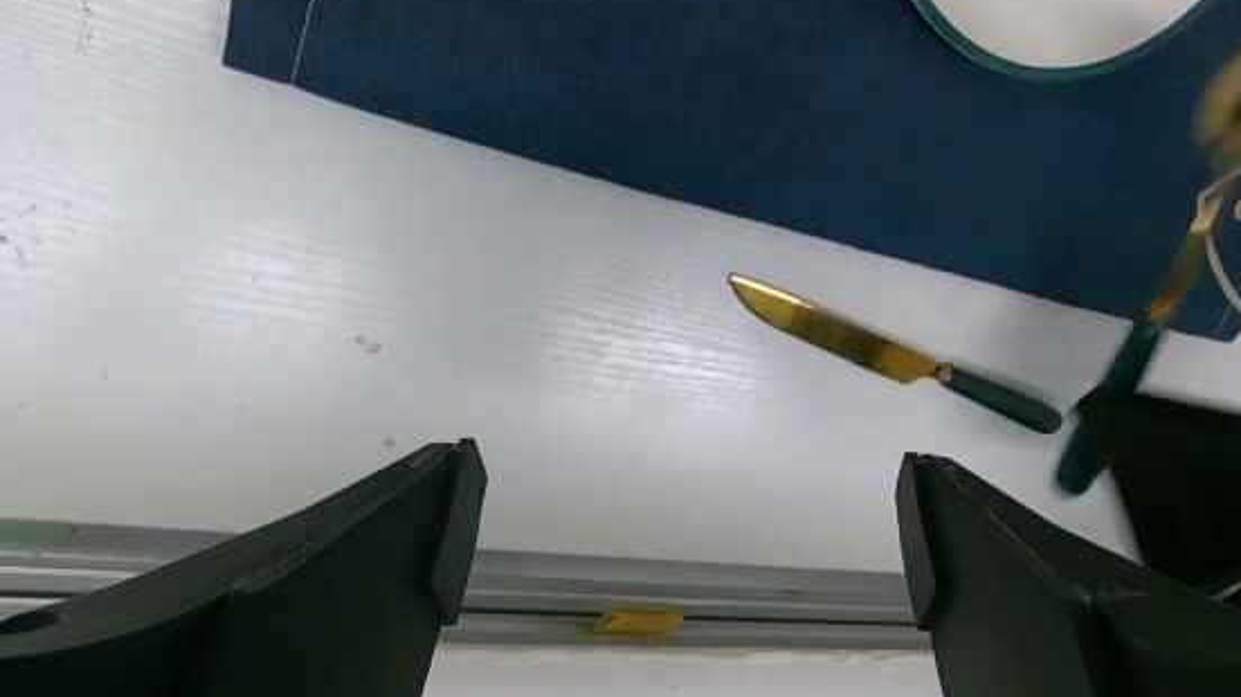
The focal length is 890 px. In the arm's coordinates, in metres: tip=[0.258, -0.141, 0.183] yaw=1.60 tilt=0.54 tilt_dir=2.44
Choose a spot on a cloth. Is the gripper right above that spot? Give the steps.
Cloth: at (698, 34)
Spot straight below the gripper: (509, 188)
Error right in the image ≈ 0.065 m
Error up in the image ≈ 0.046 m
Image right, in the arm's axes = (cos(yaw), sin(yaw)) = (cos(1.60), sin(1.60)) = (-0.029, 1.000)
Image up, in the arm's axes = (-sin(yaw), cos(yaw)) = (-1.000, -0.029)
Move = error right * image right + error up * image up = 0.065 * (-0.029, 1.000) + 0.046 * (-1.000, -0.029) = (-0.048, 0.064) m
Target = tip + move = (0.258, -0.141) + (-0.048, 0.064) = (0.210, -0.077) m
Length of the move = sqrt((-0.048)^2 + 0.064^2) = 0.080 m
Lined up (within 0.02 m)? 0.080 >= 0.02, so no
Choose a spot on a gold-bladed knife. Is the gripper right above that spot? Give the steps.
Gold-bladed knife: at (776, 306)
Spot straight below the gripper: (509, 188)
Error right in the image ≈ 0.098 m
Error up in the image ≈ -0.058 m
Image right, in the arm's axes = (cos(yaw), sin(yaw)) = (cos(1.60), sin(1.60)) = (-0.029, 1.000)
Image up, in the arm's axes = (-sin(yaw), cos(yaw)) = (-1.000, -0.029)
Move = error right * image right + error up * image up = 0.098 * (-0.029, 1.000) + (-0.058) * (-1.000, -0.029) = (0.055, 0.100) m
Target = tip + move = (0.258, -0.141) + (0.055, 0.100) = (0.313, -0.041) m
Length of the move = sqrt(0.055^2 + 0.100^2) = 0.114 m
Lined up (within 0.02 m)? 0.114 >= 0.02, so no
